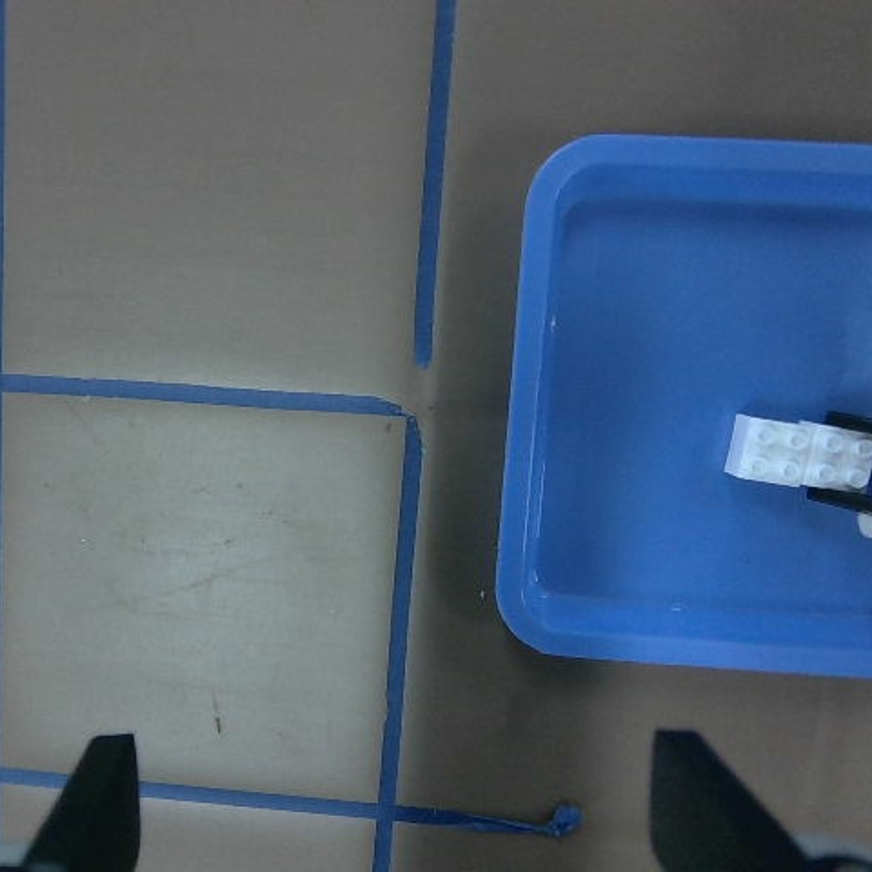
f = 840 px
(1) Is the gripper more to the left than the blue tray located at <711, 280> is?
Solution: yes
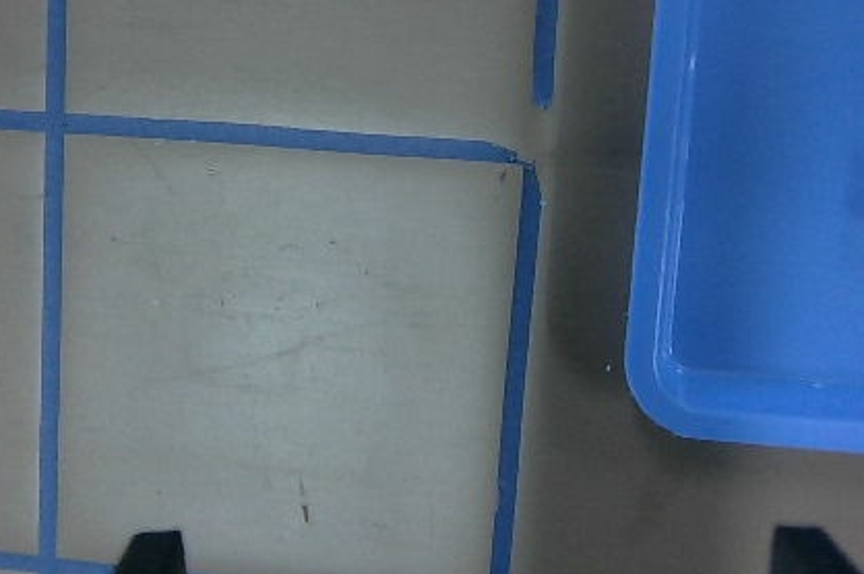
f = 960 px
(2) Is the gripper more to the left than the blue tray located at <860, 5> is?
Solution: yes
